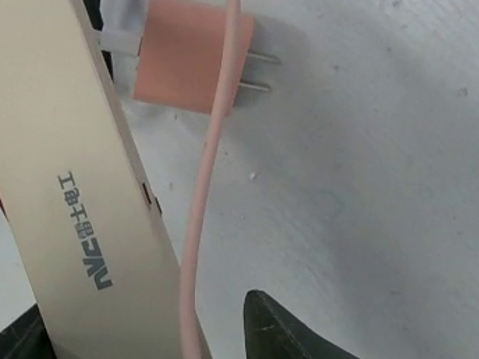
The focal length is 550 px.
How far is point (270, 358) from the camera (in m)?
0.104
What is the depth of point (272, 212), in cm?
24.4
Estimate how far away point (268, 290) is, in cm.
25.1
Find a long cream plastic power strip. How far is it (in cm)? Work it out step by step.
Position in the image: (82, 213)
Opposite edges: (20, 249), (153, 203)
Span in pixels = sqrt((153 - 20)^2 + (249 - 203)^2) = 141 px
Actual span ≈ 2.8 cm
Distance = focal length * actual span / span in pixels = 550 * 2.8 / 141 = 10.9 cm
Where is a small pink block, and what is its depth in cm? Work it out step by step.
Position in the image: (181, 41)
Opposite edges: (170, 106), (191, 1)
Span in pixels = sqrt((191 - 170)^2 + (106 - 1)^2) = 107 px
Actual span ≈ 3.8 cm
Distance = focal length * actual span / span in pixels = 550 * 3.8 / 107 = 19.5 cm
